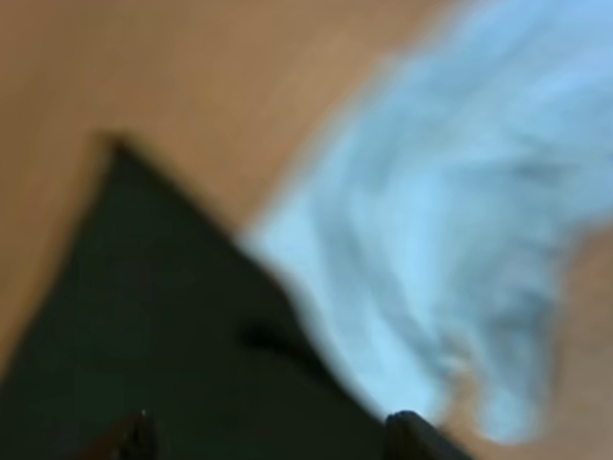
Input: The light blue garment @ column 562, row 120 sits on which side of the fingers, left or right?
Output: right
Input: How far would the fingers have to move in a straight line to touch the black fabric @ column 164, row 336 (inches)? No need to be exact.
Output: 10 inches
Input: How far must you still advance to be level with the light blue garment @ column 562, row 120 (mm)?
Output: 123 millimeters
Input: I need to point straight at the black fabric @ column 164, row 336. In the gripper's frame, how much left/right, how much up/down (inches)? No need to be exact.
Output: left: 3 inches; down: 5 inches
